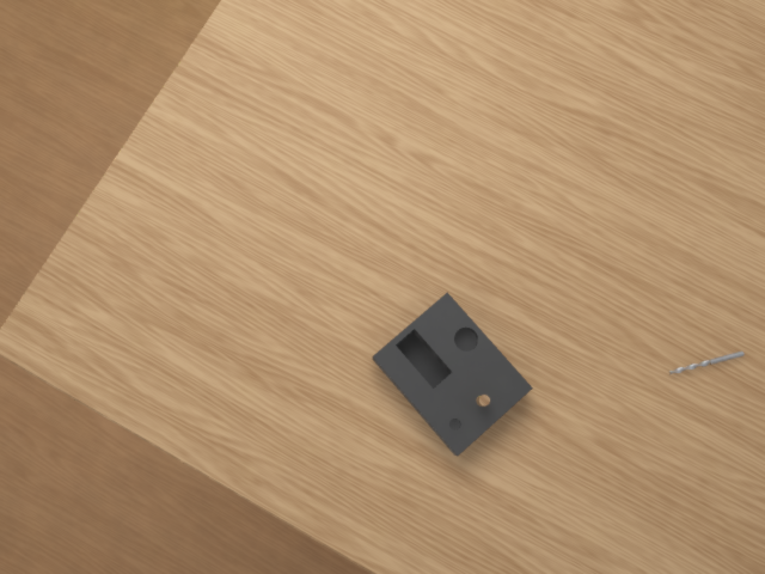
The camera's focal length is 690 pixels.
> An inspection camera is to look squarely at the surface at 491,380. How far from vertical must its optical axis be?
Around 0 degrees
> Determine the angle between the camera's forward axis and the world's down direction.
Around 11 degrees
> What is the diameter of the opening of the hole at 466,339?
Around 22 millimetres
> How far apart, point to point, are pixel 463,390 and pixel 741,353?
Around 270 millimetres
